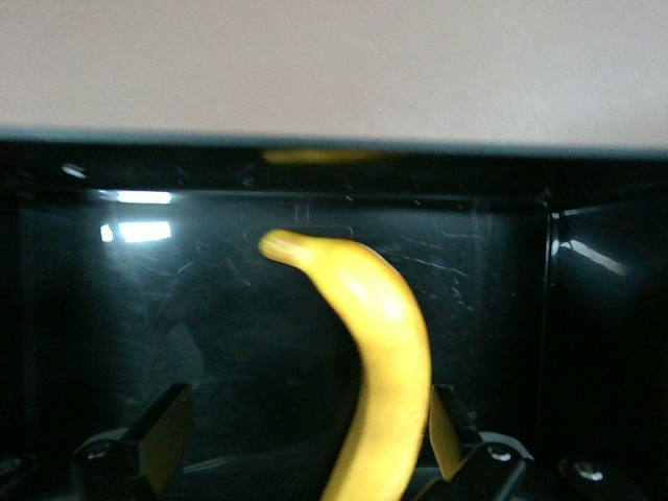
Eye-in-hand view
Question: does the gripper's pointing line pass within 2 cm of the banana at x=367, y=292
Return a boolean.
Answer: False

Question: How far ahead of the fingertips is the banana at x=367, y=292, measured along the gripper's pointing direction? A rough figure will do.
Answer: About 4 cm.

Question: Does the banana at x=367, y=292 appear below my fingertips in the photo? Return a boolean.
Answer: False.

